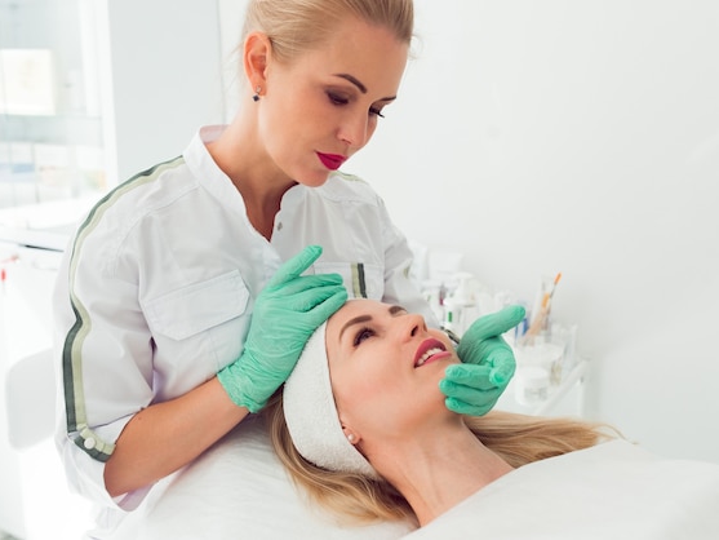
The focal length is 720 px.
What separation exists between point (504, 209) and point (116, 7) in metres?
1.09

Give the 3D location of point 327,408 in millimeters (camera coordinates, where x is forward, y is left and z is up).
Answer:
(1074, 48, -208)

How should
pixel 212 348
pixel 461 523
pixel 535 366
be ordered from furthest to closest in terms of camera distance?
pixel 535 366 → pixel 212 348 → pixel 461 523

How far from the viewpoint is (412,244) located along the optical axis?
202 centimetres

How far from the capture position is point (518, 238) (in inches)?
75.3

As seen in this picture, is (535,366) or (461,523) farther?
(535,366)

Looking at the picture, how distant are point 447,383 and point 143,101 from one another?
1224 mm

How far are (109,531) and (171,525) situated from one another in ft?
0.74

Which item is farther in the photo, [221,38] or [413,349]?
[221,38]

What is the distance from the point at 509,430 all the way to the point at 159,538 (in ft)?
1.93

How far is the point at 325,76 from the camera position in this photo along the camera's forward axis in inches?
38.9

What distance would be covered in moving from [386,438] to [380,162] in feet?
3.80

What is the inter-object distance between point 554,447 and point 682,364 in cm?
77

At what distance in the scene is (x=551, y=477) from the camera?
101 centimetres

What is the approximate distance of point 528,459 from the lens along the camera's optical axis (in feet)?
3.86

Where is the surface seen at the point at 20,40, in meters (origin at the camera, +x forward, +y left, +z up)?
(2.29, 1.08, 0.73)

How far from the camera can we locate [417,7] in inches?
75.2

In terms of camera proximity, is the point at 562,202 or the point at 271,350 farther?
the point at 562,202

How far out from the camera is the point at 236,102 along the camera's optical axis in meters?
1.32

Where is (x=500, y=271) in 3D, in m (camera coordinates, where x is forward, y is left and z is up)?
(1.96, -0.38, -0.01)

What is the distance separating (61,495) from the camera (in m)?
2.00

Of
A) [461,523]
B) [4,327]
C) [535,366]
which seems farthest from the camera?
[4,327]

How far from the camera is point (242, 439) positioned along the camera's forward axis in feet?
3.77
